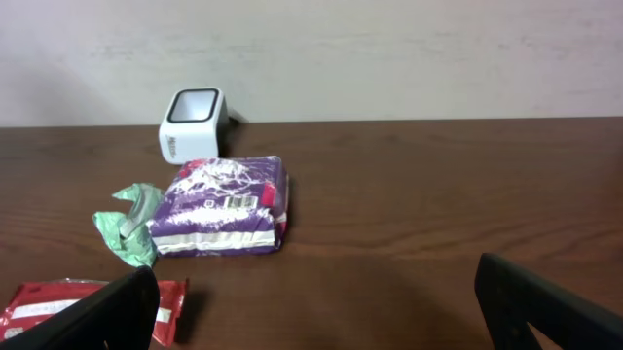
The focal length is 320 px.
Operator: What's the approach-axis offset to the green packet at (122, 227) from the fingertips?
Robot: approx. 183 mm
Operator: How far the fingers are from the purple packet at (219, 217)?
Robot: approx. 223 mm
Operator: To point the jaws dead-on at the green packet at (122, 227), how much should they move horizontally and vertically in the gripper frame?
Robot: left: 183 mm, then down: 104 mm
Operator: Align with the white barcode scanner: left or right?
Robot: left
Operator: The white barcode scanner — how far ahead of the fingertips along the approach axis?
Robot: approx. 384 mm
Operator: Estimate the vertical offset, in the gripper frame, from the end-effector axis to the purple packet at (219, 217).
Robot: down: 92 mm
